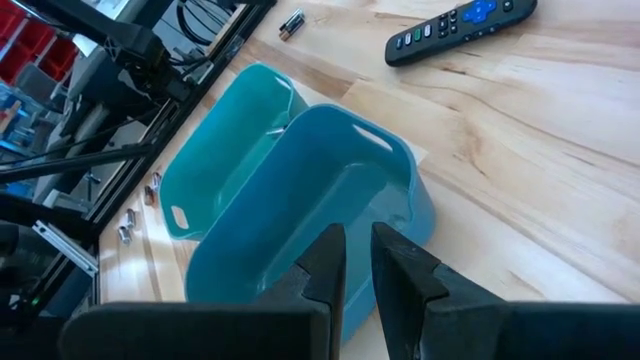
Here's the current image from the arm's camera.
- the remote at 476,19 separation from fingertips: 28 centimeters.
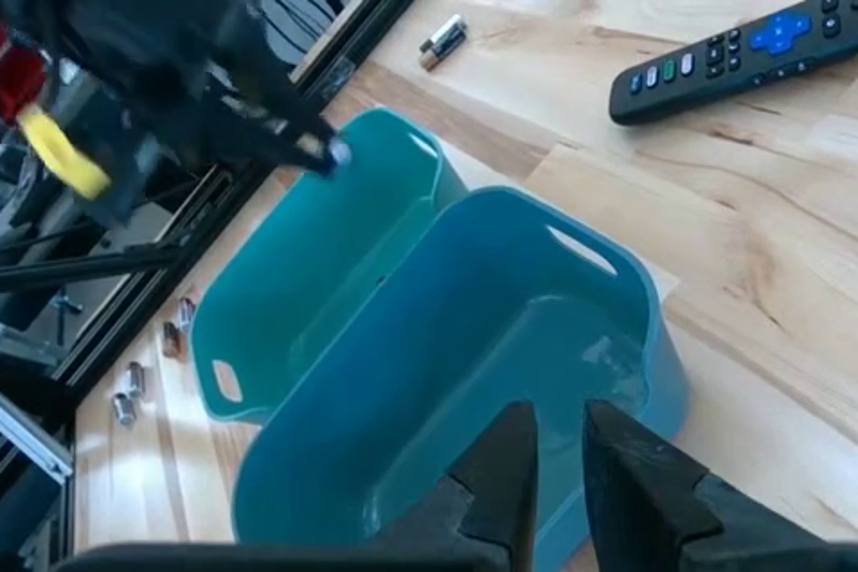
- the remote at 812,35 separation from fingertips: 28 centimeters.
